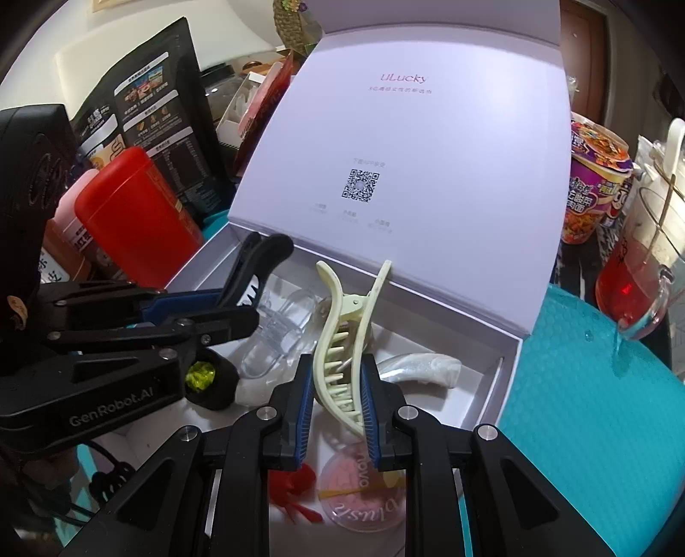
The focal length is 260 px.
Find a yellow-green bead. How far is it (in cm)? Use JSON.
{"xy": [206, 377], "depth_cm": 15.4}
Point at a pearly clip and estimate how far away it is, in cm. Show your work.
Position in the image: (420, 369)
Edge pixels: (417, 382), (421, 352)
Apparent size = √((421 − 417)² + (382 − 352)²) = 30 px
Physical size ≈ 1.5 cm
Depth = focal length × physical size ÷ apparent size = 260 × 1.5 ÷ 30 = 13.0 cm
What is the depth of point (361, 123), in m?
0.142
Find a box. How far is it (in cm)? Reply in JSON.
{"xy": [501, 386], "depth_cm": 9.9}
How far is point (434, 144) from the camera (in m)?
0.120
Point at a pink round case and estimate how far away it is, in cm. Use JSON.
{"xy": [364, 484], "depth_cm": 11.1}
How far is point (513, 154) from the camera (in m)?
0.099
